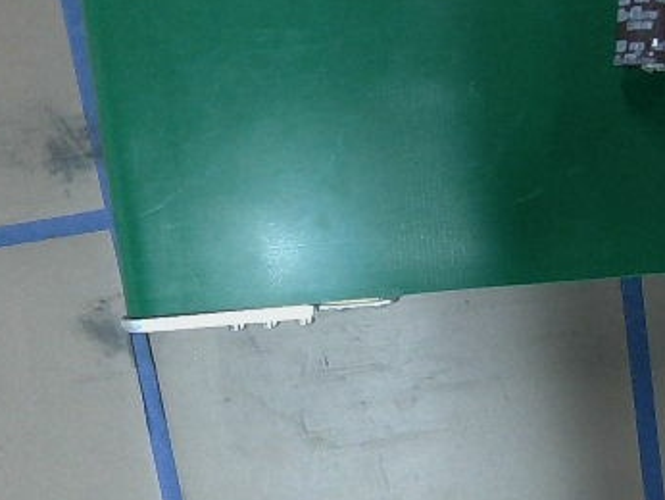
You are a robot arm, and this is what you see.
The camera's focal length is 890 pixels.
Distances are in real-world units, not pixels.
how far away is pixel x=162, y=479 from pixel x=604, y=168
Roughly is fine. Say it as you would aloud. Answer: twenty-seven centimetres
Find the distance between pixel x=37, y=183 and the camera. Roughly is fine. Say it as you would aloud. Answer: forty-five centimetres
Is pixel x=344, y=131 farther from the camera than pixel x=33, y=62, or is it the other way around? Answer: pixel x=33, y=62
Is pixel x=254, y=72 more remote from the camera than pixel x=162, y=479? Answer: no
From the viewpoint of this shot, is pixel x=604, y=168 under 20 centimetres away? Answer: no
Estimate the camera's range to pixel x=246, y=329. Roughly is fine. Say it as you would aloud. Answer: forty-five centimetres
